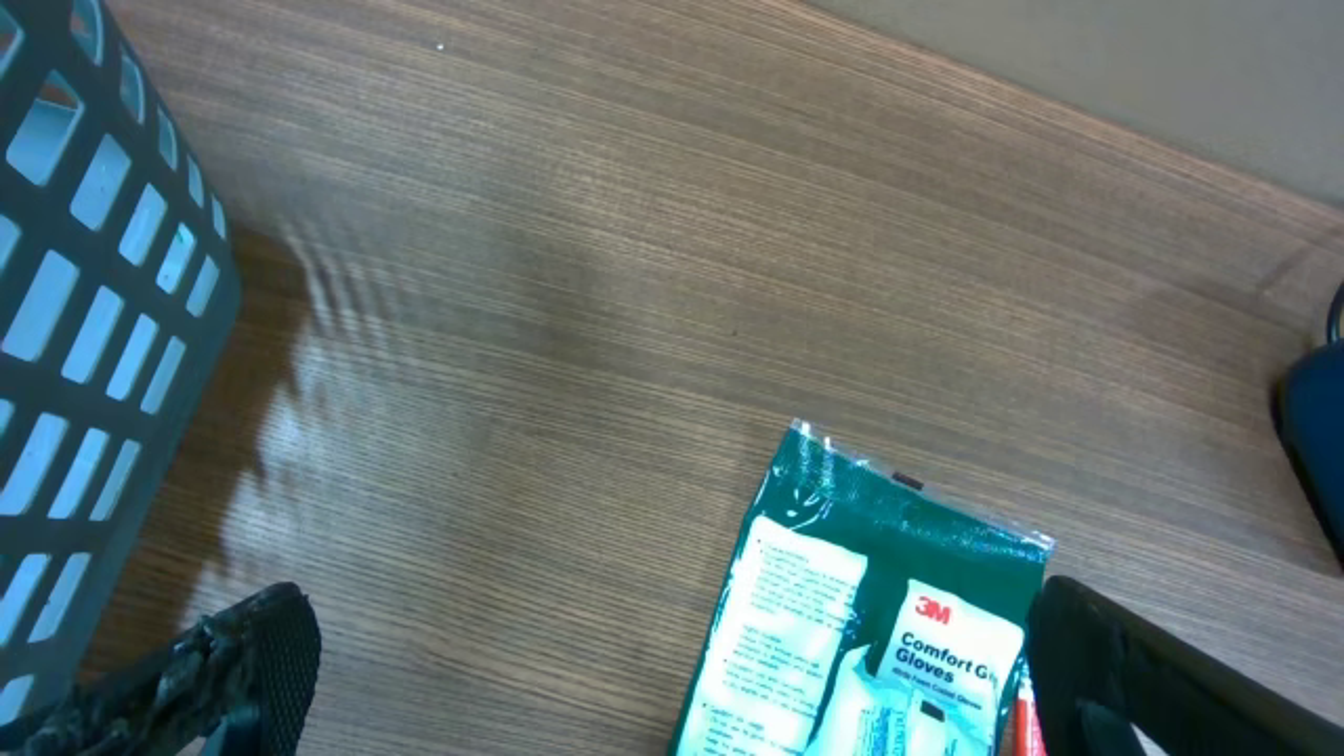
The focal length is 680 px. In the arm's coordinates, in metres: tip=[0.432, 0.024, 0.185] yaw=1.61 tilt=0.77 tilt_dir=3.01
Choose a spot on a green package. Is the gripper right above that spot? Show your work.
Green package: pixel (862, 658)
Spot straight below the gripper: (591, 600)
Error right in the image ~ 0.112 m
Error up in the image ~ -0.022 m
Image right, in the arm's axes = (cos(yaw), sin(yaw)) = (cos(1.61), sin(1.61)) = (-0.039, 0.999)
Image up, in the arm's axes = (-sin(yaw), cos(yaw)) = (-0.999, -0.039)
Move = error right * image right + error up * image up = 0.112 * (-0.039, 0.999) + (-0.022) * (-0.999, -0.039) = (0.018, 0.113) m
Target = tip + move = (0.432, 0.024) + (0.018, 0.113) = (0.450, 0.137) m
Distance to move = sqrt(0.018**2 + 0.113**2) = 0.114 m
Lined up (within 0.02 m)? 0.114 >= 0.02, so no
